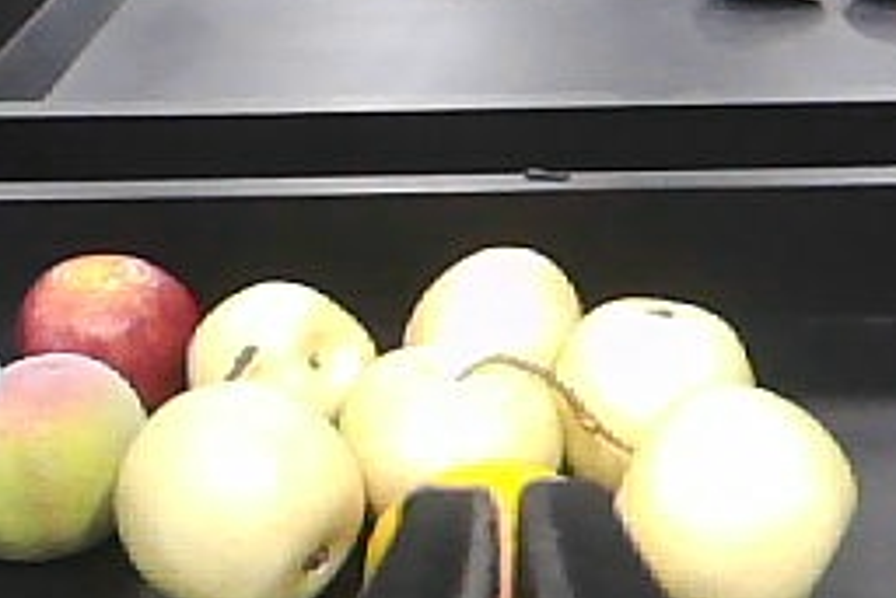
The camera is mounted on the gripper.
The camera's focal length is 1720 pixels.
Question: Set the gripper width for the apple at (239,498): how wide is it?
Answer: 0.083 m.

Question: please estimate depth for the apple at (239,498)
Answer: 0.581 m.

